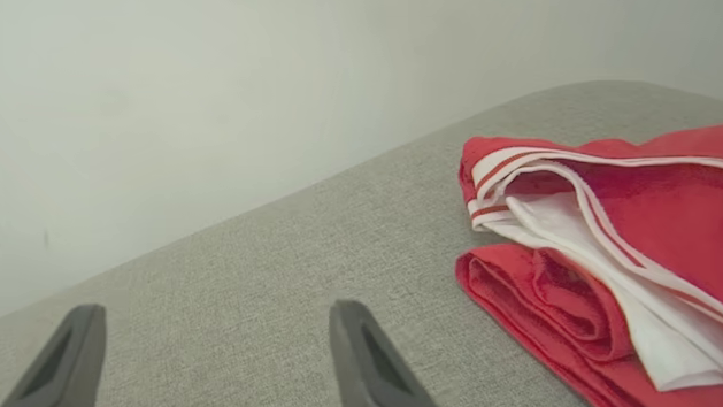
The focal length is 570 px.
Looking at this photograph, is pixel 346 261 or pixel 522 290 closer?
pixel 522 290

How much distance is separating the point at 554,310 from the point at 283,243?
0.170 metres

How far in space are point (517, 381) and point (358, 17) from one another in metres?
0.415

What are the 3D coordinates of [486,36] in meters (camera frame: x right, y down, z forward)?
(0.110, -0.150, 0.590)

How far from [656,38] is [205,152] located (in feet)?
1.487

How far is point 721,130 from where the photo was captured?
0.265 m

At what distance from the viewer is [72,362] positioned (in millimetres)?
82

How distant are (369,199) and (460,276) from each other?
118mm

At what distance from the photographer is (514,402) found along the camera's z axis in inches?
7.62

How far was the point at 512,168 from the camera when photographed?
0.256 meters

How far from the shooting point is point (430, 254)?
0.283 metres

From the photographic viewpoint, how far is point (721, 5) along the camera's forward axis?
65.9cm

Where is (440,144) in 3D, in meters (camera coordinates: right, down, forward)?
(0.052, -0.039, 0.421)

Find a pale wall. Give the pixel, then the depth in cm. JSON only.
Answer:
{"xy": [76, 21], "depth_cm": 47.0}

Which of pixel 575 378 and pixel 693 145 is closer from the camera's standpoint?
pixel 575 378

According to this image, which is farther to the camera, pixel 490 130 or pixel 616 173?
pixel 490 130

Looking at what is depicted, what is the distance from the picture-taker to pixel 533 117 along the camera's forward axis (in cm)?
44.7

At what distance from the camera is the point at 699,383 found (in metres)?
0.174
